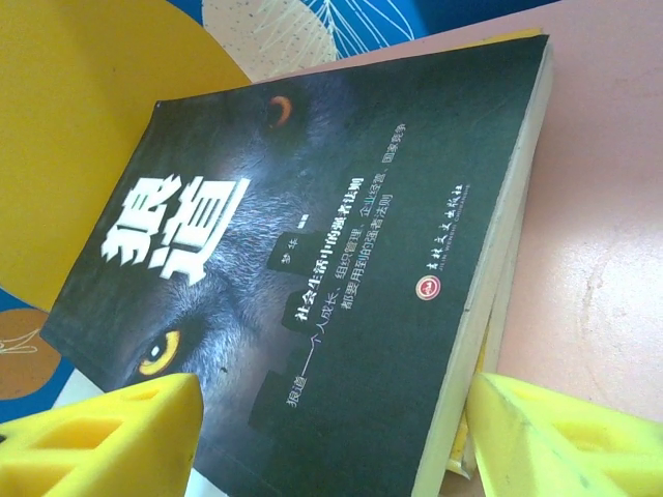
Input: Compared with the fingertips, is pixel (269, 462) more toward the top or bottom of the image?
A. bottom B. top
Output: A
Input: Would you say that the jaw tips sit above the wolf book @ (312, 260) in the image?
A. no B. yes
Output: A
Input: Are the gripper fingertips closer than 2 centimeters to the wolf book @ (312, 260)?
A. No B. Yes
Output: A
